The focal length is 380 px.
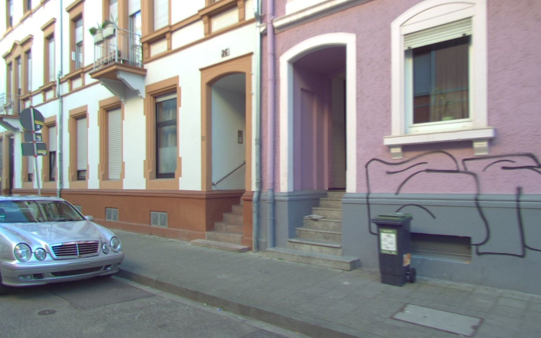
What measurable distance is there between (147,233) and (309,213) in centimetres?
490

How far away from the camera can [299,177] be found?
734 cm

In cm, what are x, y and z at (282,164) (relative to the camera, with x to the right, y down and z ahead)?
(23, -8, 714)

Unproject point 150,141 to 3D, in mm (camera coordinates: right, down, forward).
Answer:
(-3300, -725, 10349)

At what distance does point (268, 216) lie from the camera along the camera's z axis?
7.30m

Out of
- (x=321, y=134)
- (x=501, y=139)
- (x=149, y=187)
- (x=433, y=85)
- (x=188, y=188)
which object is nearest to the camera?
(x=501, y=139)

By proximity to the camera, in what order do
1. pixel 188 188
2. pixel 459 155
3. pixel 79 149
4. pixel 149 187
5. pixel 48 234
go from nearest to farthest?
pixel 459 155, pixel 48 234, pixel 188 188, pixel 149 187, pixel 79 149

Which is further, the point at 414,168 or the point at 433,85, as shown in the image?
the point at 433,85

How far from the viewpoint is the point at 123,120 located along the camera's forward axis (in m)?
11.2

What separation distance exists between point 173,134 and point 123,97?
81.2 inches

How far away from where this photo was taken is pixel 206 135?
870cm

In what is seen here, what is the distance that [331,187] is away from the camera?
805 cm

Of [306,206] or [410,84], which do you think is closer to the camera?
[410,84]

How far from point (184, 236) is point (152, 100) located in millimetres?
3864

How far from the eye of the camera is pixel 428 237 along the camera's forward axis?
17.8ft

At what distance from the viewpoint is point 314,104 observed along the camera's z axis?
7891 mm

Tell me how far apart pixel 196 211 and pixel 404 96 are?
17.3ft

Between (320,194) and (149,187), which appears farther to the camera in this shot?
(149,187)

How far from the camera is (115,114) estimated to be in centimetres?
1198

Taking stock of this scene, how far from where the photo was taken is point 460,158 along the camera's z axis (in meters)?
5.12

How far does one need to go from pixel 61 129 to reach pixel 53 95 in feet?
5.55

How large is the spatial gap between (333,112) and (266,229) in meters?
2.97

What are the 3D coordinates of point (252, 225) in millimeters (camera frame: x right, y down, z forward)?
(-352, 1119, 7602)
